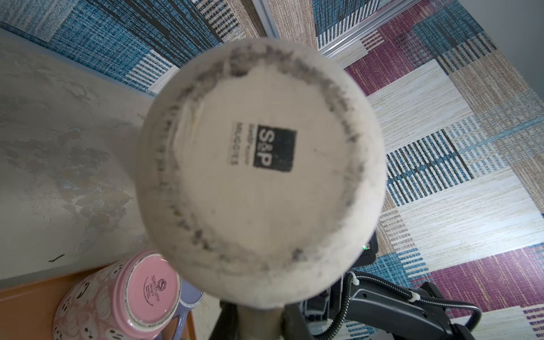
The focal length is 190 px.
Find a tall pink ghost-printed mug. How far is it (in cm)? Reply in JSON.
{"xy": [121, 305], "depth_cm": 19.1}
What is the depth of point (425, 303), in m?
0.30
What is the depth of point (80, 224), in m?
0.29
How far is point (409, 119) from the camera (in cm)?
63.0
